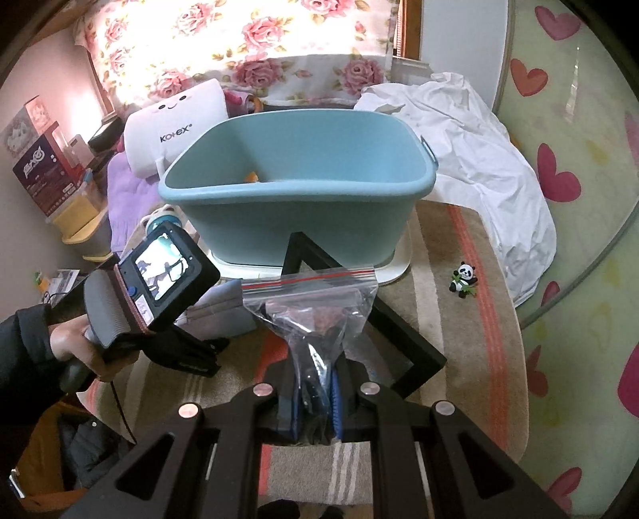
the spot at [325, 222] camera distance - 10.2 inches.
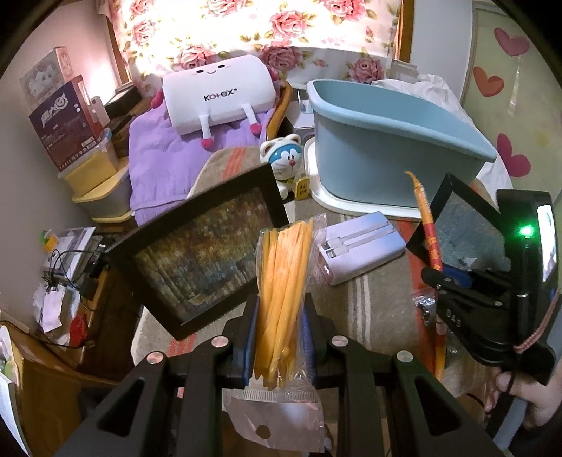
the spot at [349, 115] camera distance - 8.4 inches.
